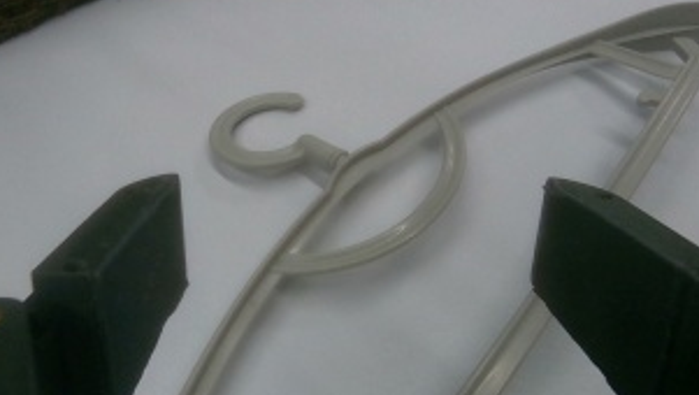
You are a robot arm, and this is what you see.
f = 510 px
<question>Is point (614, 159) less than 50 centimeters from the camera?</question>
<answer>Yes</answer>
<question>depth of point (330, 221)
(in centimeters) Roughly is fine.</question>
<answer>24 centimeters</answer>
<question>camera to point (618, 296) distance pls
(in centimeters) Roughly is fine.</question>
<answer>8 centimeters</answer>
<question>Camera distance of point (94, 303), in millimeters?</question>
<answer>65 millimeters</answer>
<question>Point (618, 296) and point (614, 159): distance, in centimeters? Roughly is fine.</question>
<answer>20 centimeters</answer>
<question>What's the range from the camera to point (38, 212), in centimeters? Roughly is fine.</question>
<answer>24 centimeters</answer>
